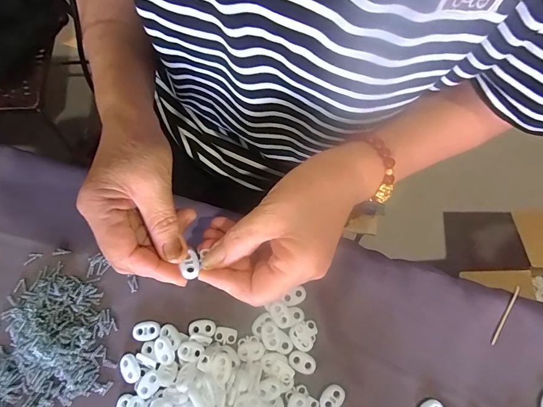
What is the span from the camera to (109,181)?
0.23m

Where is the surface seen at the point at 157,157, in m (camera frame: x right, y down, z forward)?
(-0.083, -0.033, 0.242)

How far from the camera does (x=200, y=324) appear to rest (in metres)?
0.29

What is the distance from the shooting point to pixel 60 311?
0.923 ft

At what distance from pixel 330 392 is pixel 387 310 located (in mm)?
82

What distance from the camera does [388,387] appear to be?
11.13 inches

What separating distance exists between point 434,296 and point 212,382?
197 mm

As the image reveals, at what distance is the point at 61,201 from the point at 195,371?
0.20 meters

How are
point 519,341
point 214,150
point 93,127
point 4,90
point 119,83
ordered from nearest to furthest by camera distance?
1. point 119,83
2. point 519,341
3. point 214,150
4. point 4,90
5. point 93,127

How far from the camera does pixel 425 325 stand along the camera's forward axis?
0.969 feet

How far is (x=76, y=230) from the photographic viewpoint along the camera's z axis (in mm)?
308

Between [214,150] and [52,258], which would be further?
[214,150]

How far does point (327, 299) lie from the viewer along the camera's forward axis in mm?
300

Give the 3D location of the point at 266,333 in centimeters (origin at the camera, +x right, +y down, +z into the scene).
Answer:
(-0.5, 10.7, 28.3)

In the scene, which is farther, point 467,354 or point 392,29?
point 467,354

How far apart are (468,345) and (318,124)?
0.730ft

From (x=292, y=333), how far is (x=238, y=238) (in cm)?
10.5

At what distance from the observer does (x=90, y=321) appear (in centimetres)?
28.5

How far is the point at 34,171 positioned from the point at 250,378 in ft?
0.92

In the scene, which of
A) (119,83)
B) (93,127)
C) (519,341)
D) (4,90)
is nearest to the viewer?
(119,83)

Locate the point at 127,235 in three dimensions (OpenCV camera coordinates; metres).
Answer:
(-0.099, 0.022, 0.230)

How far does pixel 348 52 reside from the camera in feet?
0.77

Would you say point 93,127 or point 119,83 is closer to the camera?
point 119,83
